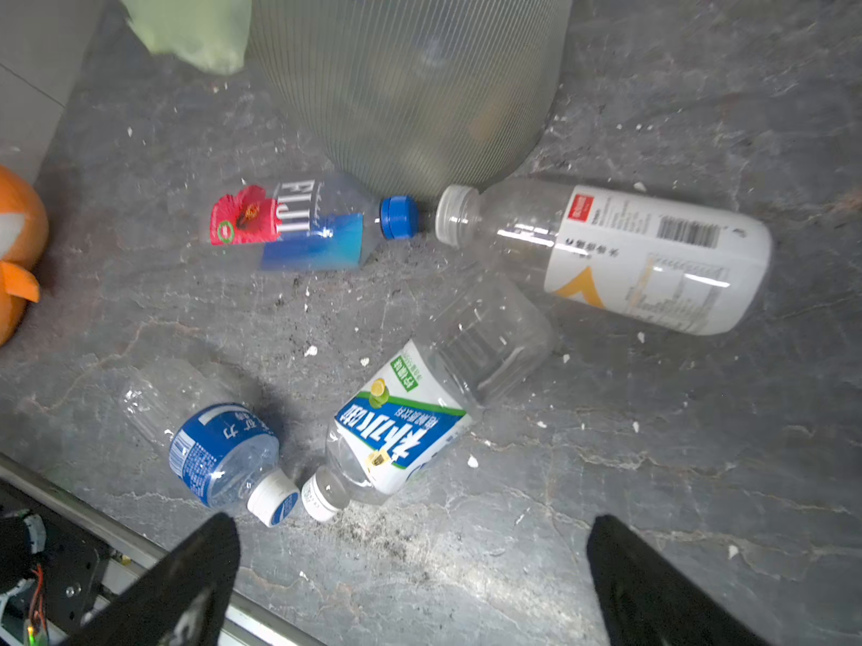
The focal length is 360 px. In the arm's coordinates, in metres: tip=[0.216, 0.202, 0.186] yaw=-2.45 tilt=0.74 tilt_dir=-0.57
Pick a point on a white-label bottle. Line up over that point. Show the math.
White-label bottle: pixel (661, 261)
Going straight down, the gripper lands at: (487, 458)
Gap right in the image ~ 0.103 m
Gap up in the image ~ 0.104 m
Image right, in the arm's axes = (cos(yaw), sin(yaw)) = (cos(-2.45), sin(-2.45)) = (-0.770, -0.638)
Image up, in the arm's axes = (-sin(yaw), cos(yaw)) = (0.638, -0.770)
Move = gap right * image right + gap up * image up = 0.103 * (-0.770, -0.638) + 0.104 * (0.638, -0.770) = (-0.013, -0.146) m
Goal = tip + move = (0.216, 0.202) + (-0.013, -0.146) = (0.203, 0.056) m
Distance to move = sqrt((-0.013)**2 + (-0.146)**2) = 0.147 m
Lined up already (within 0.02 m)? 0.147 >= 0.02, so no
